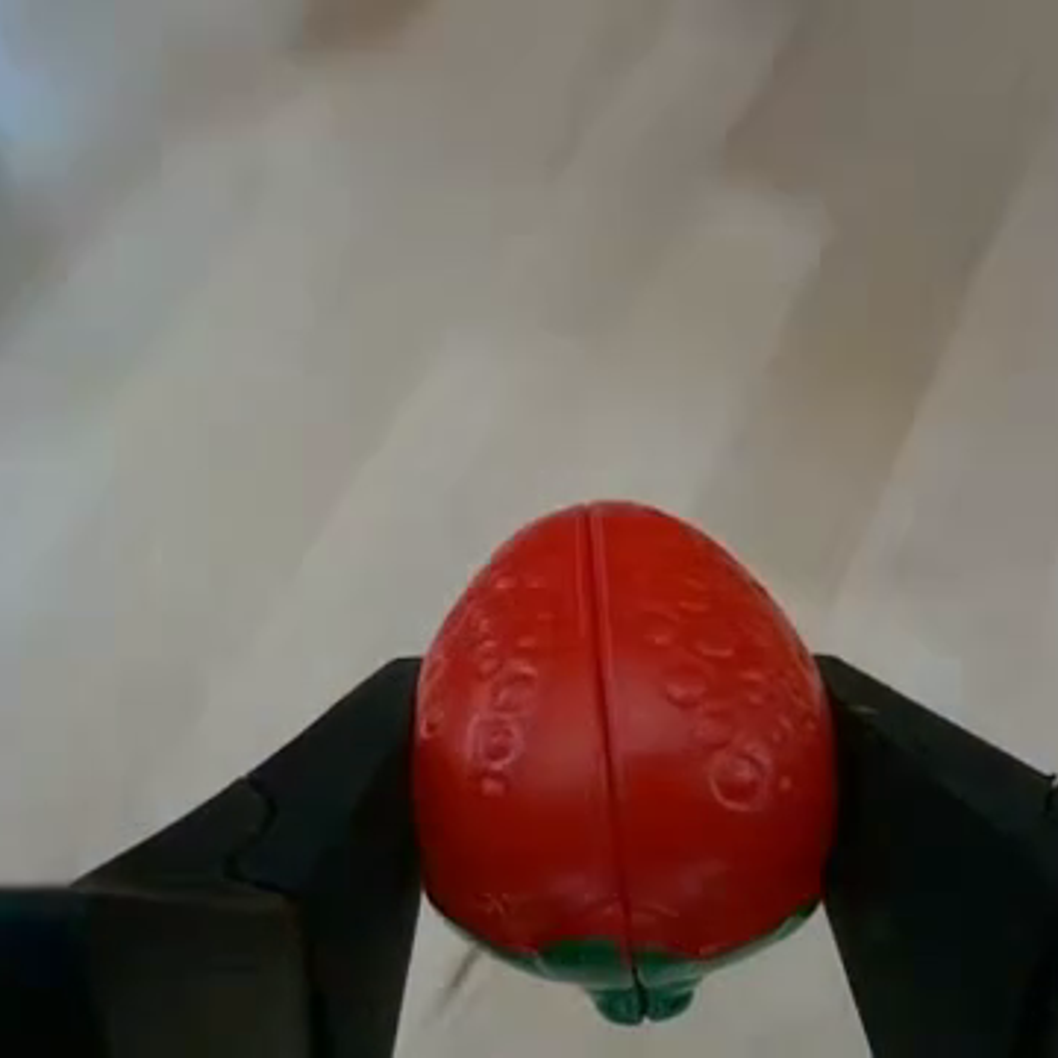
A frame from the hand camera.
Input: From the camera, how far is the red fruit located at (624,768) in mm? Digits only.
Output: 75
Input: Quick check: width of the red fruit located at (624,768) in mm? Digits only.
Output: 37
